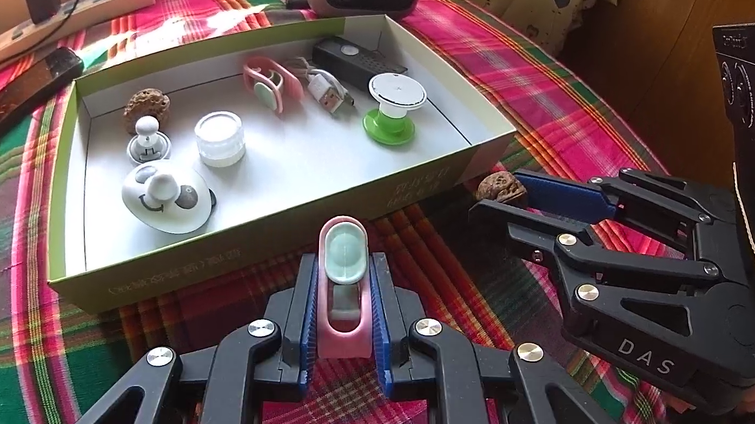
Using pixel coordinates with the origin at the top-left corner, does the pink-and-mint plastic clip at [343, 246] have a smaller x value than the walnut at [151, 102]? No
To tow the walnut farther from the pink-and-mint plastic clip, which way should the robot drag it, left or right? Left
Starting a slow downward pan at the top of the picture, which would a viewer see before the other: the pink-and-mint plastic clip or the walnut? The walnut
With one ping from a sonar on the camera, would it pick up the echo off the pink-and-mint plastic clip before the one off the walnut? Yes
